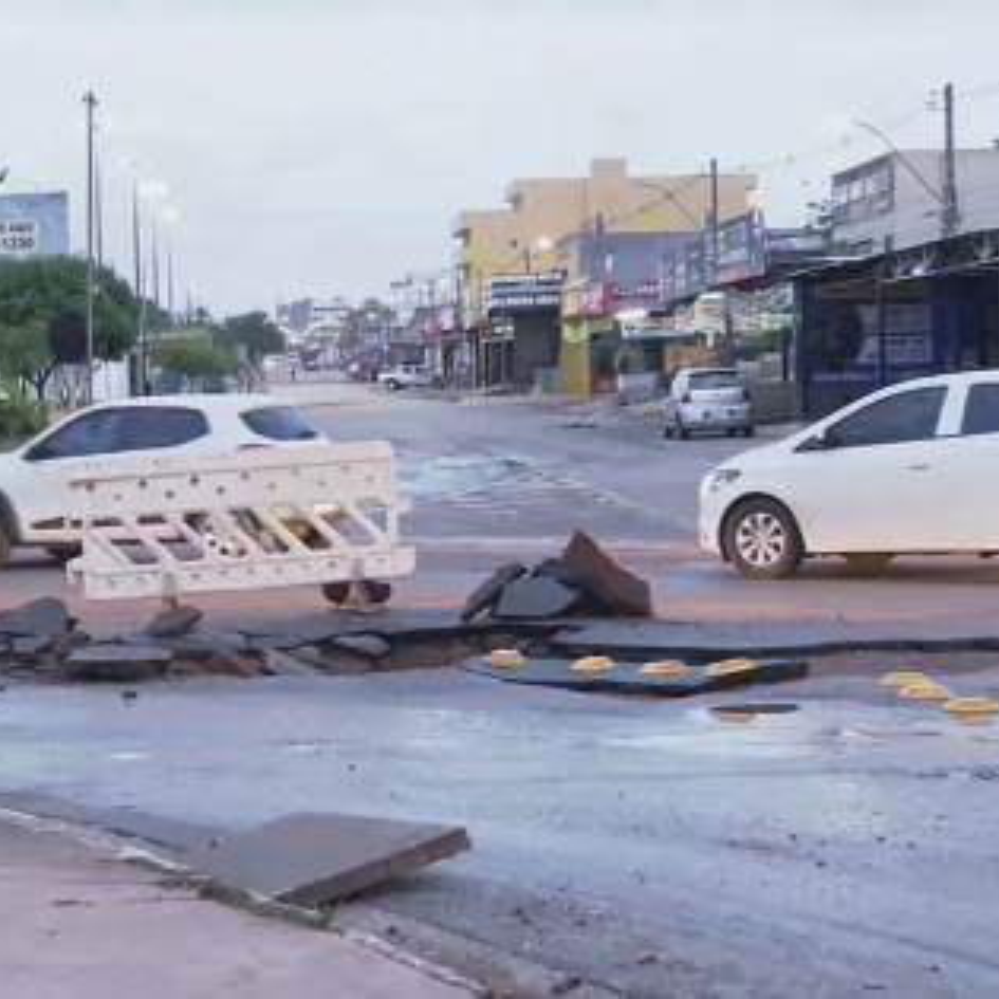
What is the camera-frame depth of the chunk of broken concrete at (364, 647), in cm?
1232.0
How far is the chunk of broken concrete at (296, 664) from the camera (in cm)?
1207.8
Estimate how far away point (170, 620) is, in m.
12.547
